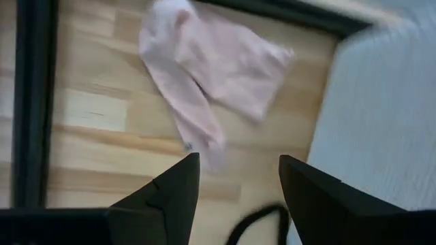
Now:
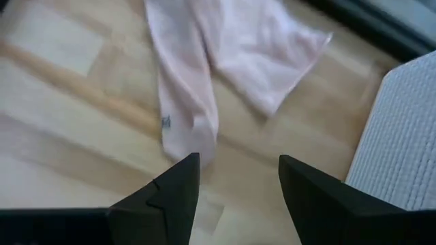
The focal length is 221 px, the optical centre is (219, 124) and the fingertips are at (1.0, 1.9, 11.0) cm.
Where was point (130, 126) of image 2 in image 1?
[166, 154]
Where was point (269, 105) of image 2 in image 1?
[257, 114]
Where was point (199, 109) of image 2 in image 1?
[208, 133]
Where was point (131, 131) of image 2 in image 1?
[169, 158]
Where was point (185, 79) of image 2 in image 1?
[193, 115]
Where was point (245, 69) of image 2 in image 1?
[233, 92]
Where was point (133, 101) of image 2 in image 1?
[162, 137]
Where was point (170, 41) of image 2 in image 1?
[174, 90]
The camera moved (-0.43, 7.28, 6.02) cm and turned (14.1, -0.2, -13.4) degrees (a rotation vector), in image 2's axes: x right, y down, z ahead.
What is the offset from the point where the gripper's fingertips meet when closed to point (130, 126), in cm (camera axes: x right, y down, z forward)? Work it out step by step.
In image 1: (166, 154)
Lens distortion: small
With the camera's turn undone = (166, 154) rotated by (-14.1, 0.2, 13.4) degrees = (151, 198)
Disparity in y = 198 − 126 = 72 px
Pixels from centre = 198 − 124 = 74 px
Depth = (focal length × move down − pixels from centre × move ahead) ÷ disparity = (221 × 7.28 − 74 × 6.02) ÷ 72 = (1608.88 − 445.48) ÷ 72 = 1163.4 ÷ 72 = 16.2 cm
Right of the camera = (x − centre x) × depth ÷ focal length = (130 − 219) × 16.2 ÷ 221 = -6.5 cm
Down from the camera = (y − centre y) × depth ÷ focal length = (126 − 124) × 16.2 ÷ 221 = 0.1 cm
From the fingertips = (right, down, depth) − fingertips = (-6.5, 0.1, 16.2) − (1.0, 1.9, 11.0) = (-7.5, -1.8, 5.2) cm
Between the fingers? no
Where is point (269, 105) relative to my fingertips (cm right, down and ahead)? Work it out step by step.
In image 1: (257, 114)
Lens distortion: small
With the camera's turn undone = (257, 114) rotated by (-14.1, 0.2, 13.4) degrees = (254, 178)
Disparity in y = 178 − 105 = 73 px
Pixels from centre = 178 − 124 = 54 px
Depth = (focal length × move down − pixels from centre × move ahead) ÷ disparity = (221 × 7.28 − 54 × 6.02) ÷ 73 = (1608.88 − 325.08) ÷ 73 = 1283.8 ÷ 73 = 17.6 cm
Right of the camera = (x − centre x) × depth ÷ focal length = (269 − 219) × 17.6 ÷ 221 = 4.0 cm
Down from the camera = (y − centre y) × depth ÷ focal length = (105 − 124) × 17.6 ÷ 221 = -1.5 cm
From the fingertips = (right, down, depth) − fingertips = (4.0, -1.5, 17.6) − (1.0, 1.9, 11.0) = (3.0, -3.4, 6.6) cm
Between the fingers? no
